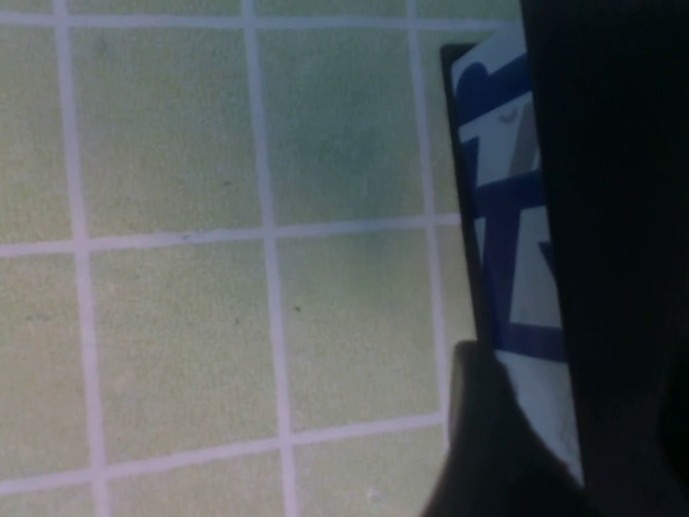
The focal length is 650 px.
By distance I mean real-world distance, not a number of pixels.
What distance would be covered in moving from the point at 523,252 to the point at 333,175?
0.155ft

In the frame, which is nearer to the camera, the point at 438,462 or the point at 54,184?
the point at 54,184

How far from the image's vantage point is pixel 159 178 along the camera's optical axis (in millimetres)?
144

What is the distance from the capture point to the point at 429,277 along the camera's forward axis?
16.1 cm

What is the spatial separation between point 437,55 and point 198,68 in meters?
0.058

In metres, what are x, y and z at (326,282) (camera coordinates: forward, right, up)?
(0.154, -0.004, -0.002)

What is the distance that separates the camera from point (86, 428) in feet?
0.458

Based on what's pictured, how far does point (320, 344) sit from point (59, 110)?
0.250 ft

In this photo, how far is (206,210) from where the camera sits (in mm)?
147

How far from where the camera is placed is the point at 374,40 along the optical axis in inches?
6.23

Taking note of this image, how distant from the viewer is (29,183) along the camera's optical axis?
0.452 feet

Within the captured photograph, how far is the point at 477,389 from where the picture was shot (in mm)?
95

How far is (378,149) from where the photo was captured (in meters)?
0.158

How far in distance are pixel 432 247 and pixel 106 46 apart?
0.087 metres

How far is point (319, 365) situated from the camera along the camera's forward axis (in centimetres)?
15.3

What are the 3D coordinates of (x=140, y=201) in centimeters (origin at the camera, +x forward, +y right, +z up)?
(14.3, -4.4, 1.5)

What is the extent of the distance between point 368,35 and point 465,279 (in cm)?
6.4

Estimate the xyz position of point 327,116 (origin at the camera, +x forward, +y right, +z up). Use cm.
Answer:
(15.5, -0.3, 3.7)

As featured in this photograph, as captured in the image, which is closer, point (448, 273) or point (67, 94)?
point (67, 94)
